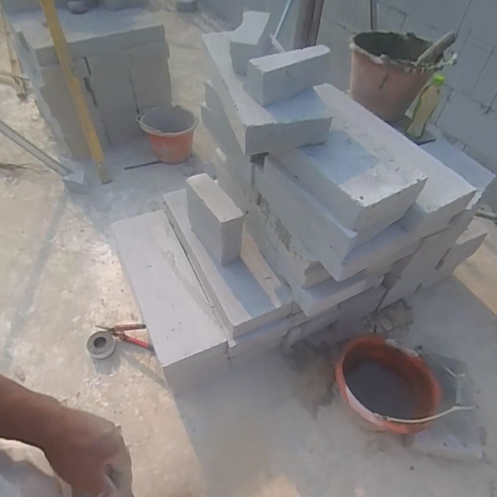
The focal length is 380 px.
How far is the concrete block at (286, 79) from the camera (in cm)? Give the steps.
Edges: (243, 86), (329, 65)
True size ~ 20.1 cm
Size in the image = sqrt((329 - 243)**2 + (86 - 65)**2) = 89 px
Depth = focal length * true size / size in the image = 380 * 20.1 / 89 = 85.8 cm
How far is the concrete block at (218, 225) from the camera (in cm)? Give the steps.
Edges: (185, 183), (241, 249)
True size ~ 26.8 cm
Size in the image = sqrt((241 - 185)**2 + (249 - 183)**2) = 87 px
Depth = focal length * true size / size in the image = 380 * 26.8 / 87 = 117.1 cm
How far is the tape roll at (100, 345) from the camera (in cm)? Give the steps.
Edges: (86, 345), (115, 345)
True size ~ 10.2 cm
Size in the image = 115 - 86 = 29 px
Depth = focal length * true size / size in the image = 380 * 10.2 / 29 = 133.7 cm
